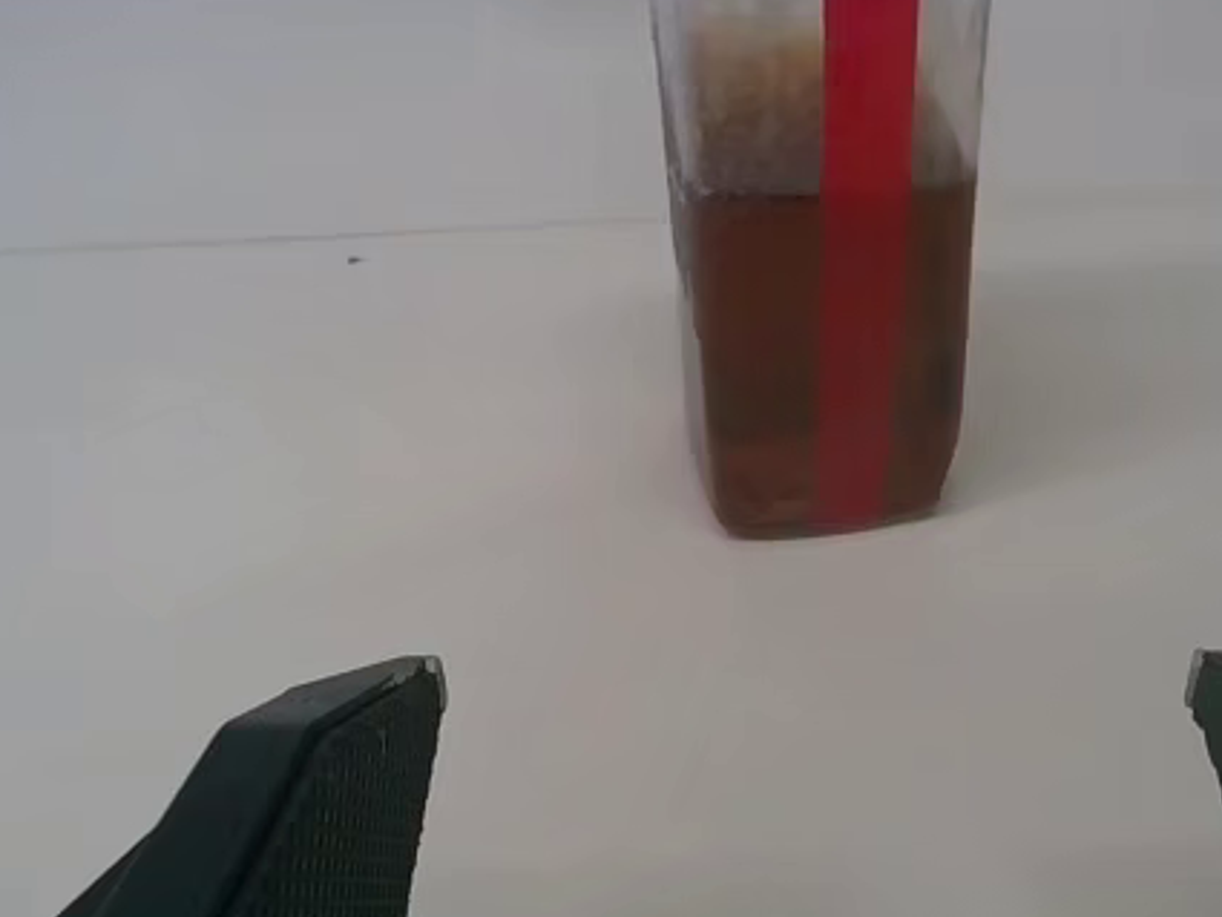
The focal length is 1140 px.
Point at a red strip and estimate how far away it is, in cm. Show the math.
Location: (864, 145)
Edge pixels: (823, 214), (909, 215)
Span in the image = √((909 - 823)² + (215 - 214)²) = 86 px
True span ≈ 1.2 cm
Depth = focal length · true span / span in the image = 1140 · 1.2 / 86 = 15.9 cm
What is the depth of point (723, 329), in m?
0.168
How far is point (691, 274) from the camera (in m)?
0.167
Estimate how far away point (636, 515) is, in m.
0.199
